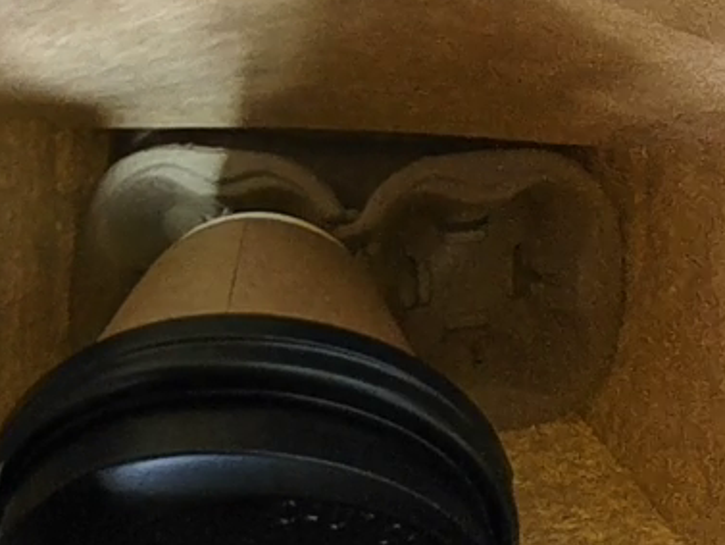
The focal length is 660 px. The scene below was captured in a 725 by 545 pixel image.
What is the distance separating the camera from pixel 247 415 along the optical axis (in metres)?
0.079

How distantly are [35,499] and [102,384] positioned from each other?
0.018 m

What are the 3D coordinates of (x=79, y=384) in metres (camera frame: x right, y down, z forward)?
(-0.037, 0.015, 0.080)

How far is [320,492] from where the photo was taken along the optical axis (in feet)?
0.252

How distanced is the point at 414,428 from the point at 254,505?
2.4 centimetres

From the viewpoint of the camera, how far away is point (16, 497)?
0.246ft

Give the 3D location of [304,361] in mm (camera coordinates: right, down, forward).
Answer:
(-7, 11, 84)

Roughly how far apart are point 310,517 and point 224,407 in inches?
0.69

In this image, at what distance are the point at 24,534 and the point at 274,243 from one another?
3.41 inches

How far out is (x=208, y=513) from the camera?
7.6cm

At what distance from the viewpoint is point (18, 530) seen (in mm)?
72

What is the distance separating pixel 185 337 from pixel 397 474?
0.032 meters

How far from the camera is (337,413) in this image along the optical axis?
0.273 feet

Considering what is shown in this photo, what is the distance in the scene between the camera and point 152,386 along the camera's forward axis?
8.1cm

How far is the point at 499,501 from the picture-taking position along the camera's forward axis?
91 mm

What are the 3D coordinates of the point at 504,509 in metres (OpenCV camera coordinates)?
(0.021, 0.034, 0.091)

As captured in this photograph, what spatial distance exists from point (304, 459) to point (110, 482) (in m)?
0.024

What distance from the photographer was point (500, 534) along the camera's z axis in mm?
91
